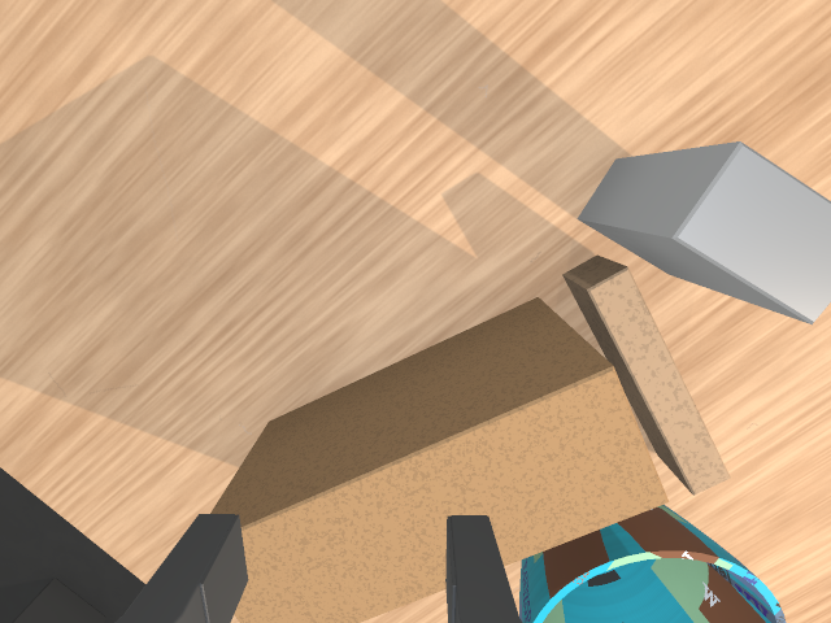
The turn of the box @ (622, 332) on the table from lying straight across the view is 59°.
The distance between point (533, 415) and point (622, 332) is 2.7 inches.
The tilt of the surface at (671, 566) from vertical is 16°.
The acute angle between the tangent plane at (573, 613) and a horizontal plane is 74°.
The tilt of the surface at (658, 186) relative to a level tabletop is 90°.
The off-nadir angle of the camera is 15°.
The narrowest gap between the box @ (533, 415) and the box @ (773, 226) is 1.4 inches.
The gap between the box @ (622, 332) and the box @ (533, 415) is 0.5 inches.
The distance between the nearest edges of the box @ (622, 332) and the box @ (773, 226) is 0.3 inches.
